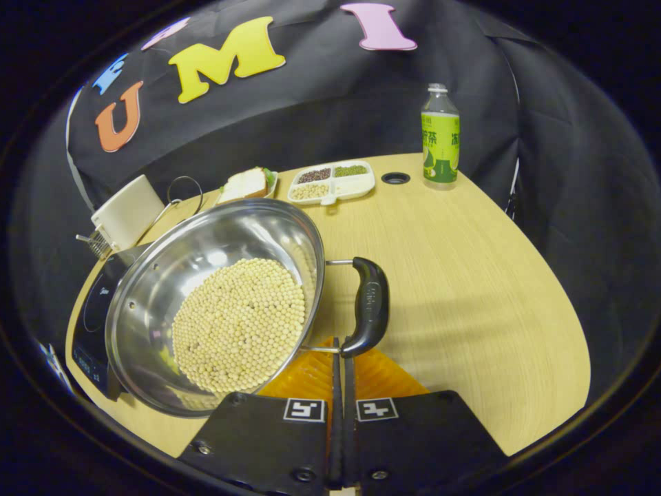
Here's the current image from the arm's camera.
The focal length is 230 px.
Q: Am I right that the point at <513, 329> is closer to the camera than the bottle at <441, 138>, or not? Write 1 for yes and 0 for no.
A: 1
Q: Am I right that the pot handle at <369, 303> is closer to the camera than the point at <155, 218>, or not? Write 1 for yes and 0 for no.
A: 1
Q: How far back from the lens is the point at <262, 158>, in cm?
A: 61.0
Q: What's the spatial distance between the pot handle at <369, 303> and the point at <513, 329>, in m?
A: 0.154
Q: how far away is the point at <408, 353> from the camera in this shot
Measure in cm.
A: 15.4
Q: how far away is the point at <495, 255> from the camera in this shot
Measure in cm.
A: 20.4
